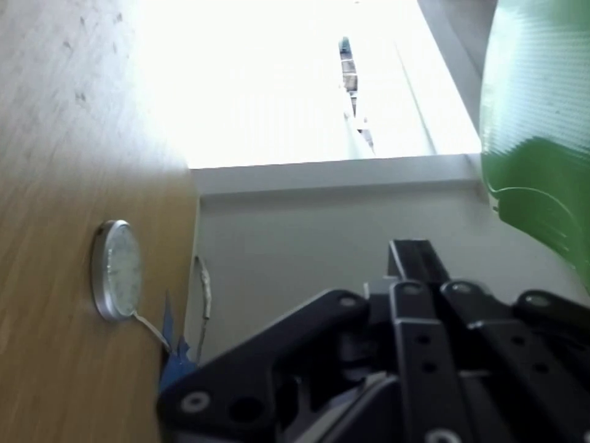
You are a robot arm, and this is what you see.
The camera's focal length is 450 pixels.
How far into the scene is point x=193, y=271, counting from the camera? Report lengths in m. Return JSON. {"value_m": 0.453}
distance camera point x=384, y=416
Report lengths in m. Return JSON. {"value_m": 0.083}
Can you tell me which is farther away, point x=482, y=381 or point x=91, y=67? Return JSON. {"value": "point x=91, y=67"}
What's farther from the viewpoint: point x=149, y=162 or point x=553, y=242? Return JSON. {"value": "point x=149, y=162"}
